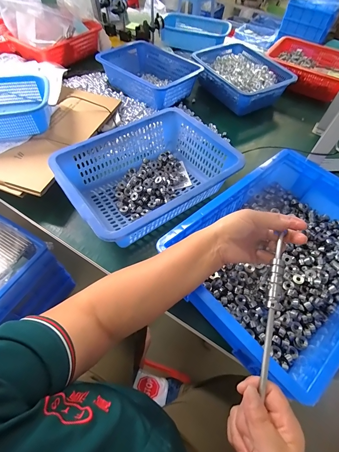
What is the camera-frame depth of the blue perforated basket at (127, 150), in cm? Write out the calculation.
Opposite edges: (78, 213), (214, 131)
Physical size parallel to the image plane ≈ 37.0 cm
Size in the image = √((214 − 78)² + (213 − 131)²) = 159 px
Focal length ≈ 240 px
Distance = focal length × physical size ÷ size in the image = 240 × 37.0 ÷ 159 = 55.8 cm
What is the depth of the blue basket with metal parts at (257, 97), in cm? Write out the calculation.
Opposite edges: (203, 49), (271, 105)
Physical size parallel to the image plane ≈ 31.1 cm
Size in the image = √((271 − 203)² + (105 − 49)²) = 88 px
Distance = focal length × physical size ÷ size in the image = 240 × 31.1 ÷ 88 = 84.8 cm
